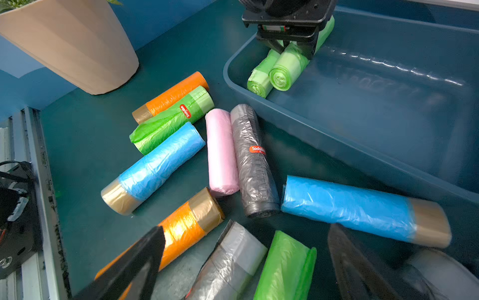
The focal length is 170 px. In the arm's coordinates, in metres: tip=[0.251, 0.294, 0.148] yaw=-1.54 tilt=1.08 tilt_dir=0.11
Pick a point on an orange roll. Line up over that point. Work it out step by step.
Orange roll: at (186, 226)
Where the gripper would land: (258, 254)
Error right in the image: about -0.083 m
Error up in the image: about 0.027 m
Image right, in the arm's axes = (cos(yaw), sin(yaw)) = (cos(-1.54), sin(-1.54)) = (0.031, -1.000)
Image up, in the arm's axes = (-sin(yaw), cos(yaw)) = (1.000, 0.031)
Move = error right * image right + error up * image up = -0.083 * (0.031, -1.000) + 0.027 * (1.000, 0.031) = (0.024, 0.084) m
Target = tip + move = (0.251, 0.294) + (0.024, 0.084) = (0.275, 0.378) m
Length of the move = sqrt(0.024^2 + 0.084^2) = 0.087 m
Already lined up (within 0.02 m)? 0.087 >= 0.02, so no
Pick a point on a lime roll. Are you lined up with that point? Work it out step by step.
Lime roll: at (285, 264)
Where the gripper would land: (258, 254)
Error right in the image: about 0.026 m
Error up in the image: about -0.008 m
Image right, in the arm's axes = (cos(yaw), sin(yaw)) = (cos(-1.54), sin(-1.54)) = (0.031, -1.000)
Image up, in the arm's axes = (-sin(yaw), cos(yaw)) = (1.000, 0.031)
Move = error right * image right + error up * image up = 0.026 * (0.031, -1.000) + (-0.008) * (1.000, 0.031) = (-0.007, -0.026) m
Target = tip + move = (0.251, 0.294) + (-0.007, -0.026) = (0.244, 0.268) m
Length of the move = sqrt((-0.007)^2 + (-0.026)^2) = 0.027 m
Lined up (within 0.02 m)? 0.027 >= 0.02, so no
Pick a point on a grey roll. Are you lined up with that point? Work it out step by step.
Grey roll: at (230, 264)
Where the gripper would land: (258, 254)
Error right in the image: about -0.028 m
Error up in the image: about -0.008 m
Image right, in the arm's axes = (cos(yaw), sin(yaw)) = (cos(-1.54), sin(-1.54)) = (0.031, -1.000)
Image up, in the arm's axes = (-sin(yaw), cos(yaw)) = (1.000, 0.031)
Move = error right * image right + error up * image up = -0.028 * (0.031, -1.000) + (-0.008) * (1.000, 0.031) = (-0.009, 0.028) m
Target = tip + move = (0.251, 0.294) + (-0.009, 0.028) = (0.242, 0.322) m
Length of the move = sqrt((-0.009)^2 + 0.028^2) = 0.029 m
Lined up (within 0.02 m)? 0.029 >= 0.02, so no
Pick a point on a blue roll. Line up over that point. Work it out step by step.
Blue roll: at (349, 207)
Where the gripper would land: (258, 254)
Error right in the image: about 0.100 m
Error up in the image: about 0.039 m
Image right, in the arm's axes = (cos(yaw), sin(yaw)) = (cos(-1.54), sin(-1.54)) = (0.031, -1.000)
Image up, in the arm's axes = (-sin(yaw), cos(yaw)) = (1.000, 0.031)
Move = error right * image right + error up * image up = 0.100 * (0.031, -1.000) + 0.039 * (1.000, 0.031) = (0.042, -0.099) m
Target = tip + move = (0.251, 0.294) + (0.042, -0.099) = (0.293, 0.195) m
Length of the move = sqrt(0.042^2 + (-0.099)^2) = 0.108 m
Already lined up (within 0.02 m)? 0.108 >= 0.02, so no
